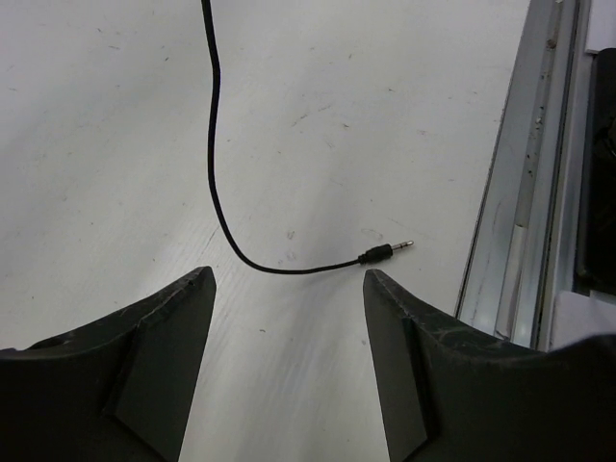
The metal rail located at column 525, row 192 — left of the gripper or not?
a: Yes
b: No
b
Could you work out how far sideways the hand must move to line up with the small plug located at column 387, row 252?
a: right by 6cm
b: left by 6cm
a
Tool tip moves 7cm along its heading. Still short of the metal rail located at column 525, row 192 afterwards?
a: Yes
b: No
a
